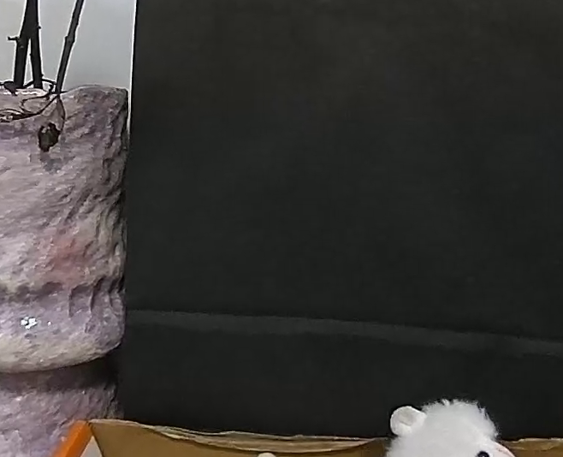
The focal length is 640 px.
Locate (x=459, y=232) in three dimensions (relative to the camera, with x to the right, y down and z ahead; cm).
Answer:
(8.7, 0.0, 30.7)

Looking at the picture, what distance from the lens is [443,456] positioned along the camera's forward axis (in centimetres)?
25.9

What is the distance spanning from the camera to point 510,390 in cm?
31.4

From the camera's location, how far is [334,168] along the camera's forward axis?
30.6 centimetres

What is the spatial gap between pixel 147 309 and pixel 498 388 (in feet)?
0.612

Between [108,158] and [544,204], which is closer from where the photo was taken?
[544,204]

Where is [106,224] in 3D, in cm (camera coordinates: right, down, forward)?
(-9.2, -0.3, 33.1)

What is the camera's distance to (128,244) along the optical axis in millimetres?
312

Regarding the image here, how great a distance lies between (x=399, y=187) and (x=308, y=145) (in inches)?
1.88

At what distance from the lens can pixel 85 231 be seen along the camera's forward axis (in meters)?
0.320

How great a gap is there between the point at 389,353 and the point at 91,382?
0.545 ft

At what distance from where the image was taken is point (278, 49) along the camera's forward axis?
30.0 centimetres

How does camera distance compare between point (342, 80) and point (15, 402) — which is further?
point (15, 402)

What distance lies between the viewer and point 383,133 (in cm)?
30.3

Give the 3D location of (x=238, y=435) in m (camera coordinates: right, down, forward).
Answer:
(-0.021, 0.105, 0.314)

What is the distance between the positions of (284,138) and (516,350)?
0.518 ft

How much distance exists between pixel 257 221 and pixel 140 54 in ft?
0.327

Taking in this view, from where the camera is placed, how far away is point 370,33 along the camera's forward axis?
298 millimetres

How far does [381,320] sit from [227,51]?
0.496 feet

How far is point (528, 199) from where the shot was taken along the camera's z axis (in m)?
0.300
